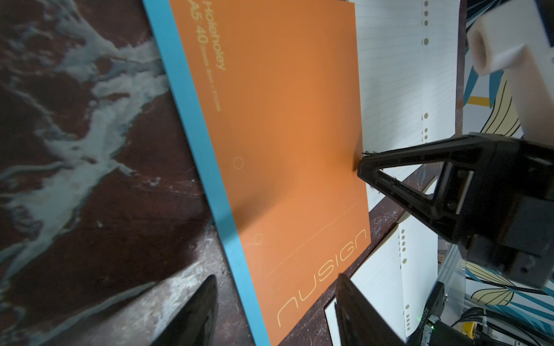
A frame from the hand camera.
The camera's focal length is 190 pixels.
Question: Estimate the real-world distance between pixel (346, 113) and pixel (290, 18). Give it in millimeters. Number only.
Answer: 82

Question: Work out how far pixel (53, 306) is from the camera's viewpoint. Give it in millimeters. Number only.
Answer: 77

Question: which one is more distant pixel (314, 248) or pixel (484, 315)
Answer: pixel (484, 315)

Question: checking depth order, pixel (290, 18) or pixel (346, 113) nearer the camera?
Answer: pixel (290, 18)

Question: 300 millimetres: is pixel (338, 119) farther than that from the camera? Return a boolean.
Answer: False

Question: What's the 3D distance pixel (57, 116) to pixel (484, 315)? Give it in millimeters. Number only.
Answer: 929

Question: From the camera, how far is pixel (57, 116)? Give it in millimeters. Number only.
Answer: 72

